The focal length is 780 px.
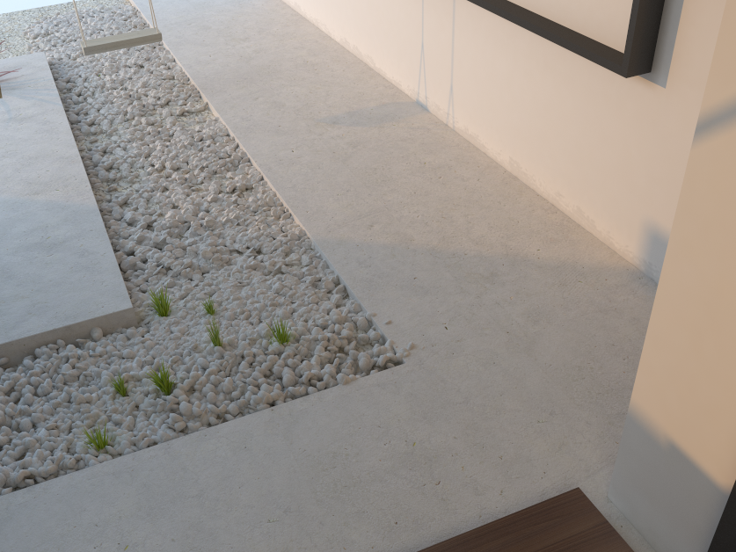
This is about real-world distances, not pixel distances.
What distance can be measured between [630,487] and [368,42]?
364 cm

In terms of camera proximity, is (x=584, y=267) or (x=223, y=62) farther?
(x=223, y=62)

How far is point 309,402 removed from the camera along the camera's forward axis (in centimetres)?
260

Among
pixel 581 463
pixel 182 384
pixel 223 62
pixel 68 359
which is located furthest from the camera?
pixel 223 62

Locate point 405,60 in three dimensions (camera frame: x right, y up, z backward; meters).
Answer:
(0.22, 1.25, -4.61)

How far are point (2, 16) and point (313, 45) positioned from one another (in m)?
3.05

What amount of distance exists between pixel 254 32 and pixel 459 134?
2.29 meters

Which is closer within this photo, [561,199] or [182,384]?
[182,384]

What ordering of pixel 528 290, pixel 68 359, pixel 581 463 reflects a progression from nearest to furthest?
pixel 581 463, pixel 68 359, pixel 528 290

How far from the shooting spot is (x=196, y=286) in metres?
3.24

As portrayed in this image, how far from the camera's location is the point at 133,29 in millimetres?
6093

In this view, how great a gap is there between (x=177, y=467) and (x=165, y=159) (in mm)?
2258

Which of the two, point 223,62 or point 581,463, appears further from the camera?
point 223,62

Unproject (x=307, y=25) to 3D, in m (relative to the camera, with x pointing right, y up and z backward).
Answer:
(-0.45, 1.86, -5.89)

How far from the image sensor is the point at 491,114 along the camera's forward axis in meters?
3.89

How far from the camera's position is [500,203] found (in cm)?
363

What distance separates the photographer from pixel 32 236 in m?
3.45

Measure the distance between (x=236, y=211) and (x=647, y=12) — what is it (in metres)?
1.98

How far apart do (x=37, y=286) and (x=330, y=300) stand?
1198 mm

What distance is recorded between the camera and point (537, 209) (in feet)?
11.7

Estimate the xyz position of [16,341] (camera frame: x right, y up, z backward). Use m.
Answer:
(-1.32, -0.24, -2.85)

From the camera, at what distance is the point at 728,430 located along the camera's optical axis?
1713mm

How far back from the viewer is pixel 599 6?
2966mm
